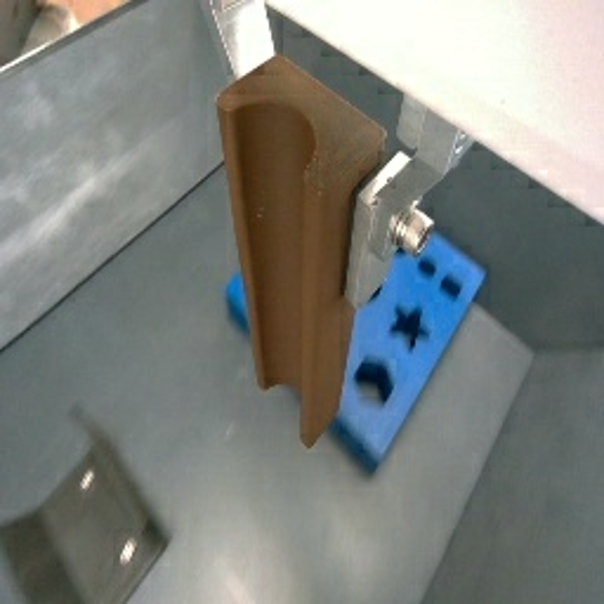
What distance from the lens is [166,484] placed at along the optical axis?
394 mm

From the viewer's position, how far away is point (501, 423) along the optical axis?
1.388 feet

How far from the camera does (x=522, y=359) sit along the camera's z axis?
0.458 m

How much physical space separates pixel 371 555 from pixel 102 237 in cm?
45.5

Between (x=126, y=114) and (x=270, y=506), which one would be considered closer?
(x=270, y=506)

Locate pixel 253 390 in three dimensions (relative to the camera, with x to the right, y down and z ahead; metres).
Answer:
(-0.049, 0.079, 0.440)

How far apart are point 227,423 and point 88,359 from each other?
0.190m

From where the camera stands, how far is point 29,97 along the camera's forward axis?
470mm

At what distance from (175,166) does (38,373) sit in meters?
0.283

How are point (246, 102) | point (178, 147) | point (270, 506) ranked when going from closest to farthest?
point (246, 102)
point (270, 506)
point (178, 147)

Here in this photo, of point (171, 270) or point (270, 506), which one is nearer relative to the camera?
point (270, 506)

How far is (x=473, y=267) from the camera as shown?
0.455 metres

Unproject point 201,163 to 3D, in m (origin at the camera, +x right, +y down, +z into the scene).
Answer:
(-0.148, -0.164, 0.583)

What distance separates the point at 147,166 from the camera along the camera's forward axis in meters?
0.541

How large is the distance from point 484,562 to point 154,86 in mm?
609

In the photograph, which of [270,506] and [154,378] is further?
[154,378]

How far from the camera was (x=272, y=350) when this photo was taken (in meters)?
0.201

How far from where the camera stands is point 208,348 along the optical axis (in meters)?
0.464

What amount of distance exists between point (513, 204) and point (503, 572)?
0.289 m

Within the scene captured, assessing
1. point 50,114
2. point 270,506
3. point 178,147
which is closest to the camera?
point 270,506

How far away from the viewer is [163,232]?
54.5 centimetres

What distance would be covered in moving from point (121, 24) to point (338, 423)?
51.3 cm

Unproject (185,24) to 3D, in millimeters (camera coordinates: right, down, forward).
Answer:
(-171, -324, 569)
